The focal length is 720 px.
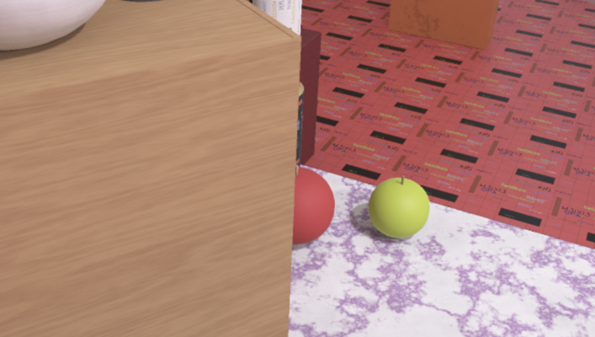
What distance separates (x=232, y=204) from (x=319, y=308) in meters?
0.19

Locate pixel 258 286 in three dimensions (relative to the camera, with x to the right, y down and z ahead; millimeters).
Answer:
(-30, 93, 569)

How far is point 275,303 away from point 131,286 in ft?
0.44

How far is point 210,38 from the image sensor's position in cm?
47.0

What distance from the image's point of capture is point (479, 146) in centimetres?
258.3

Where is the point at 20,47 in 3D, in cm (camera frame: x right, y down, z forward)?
(-16.5, -7.2, 43.6)

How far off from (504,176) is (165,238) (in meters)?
2.08

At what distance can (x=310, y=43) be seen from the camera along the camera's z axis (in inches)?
86.49

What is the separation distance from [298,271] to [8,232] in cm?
32.7

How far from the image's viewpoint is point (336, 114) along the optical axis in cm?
274.6

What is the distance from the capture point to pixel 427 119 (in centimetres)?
274.0

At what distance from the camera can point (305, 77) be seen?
7.308ft

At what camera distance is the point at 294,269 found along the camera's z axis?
0.70 m

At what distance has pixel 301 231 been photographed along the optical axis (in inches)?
27.54

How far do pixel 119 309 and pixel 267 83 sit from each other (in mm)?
187

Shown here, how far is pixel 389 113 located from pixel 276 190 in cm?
228.1

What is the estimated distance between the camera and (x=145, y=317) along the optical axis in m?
0.52

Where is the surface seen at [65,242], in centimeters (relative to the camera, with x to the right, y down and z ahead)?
(-14.4, 4.6, 45.4)
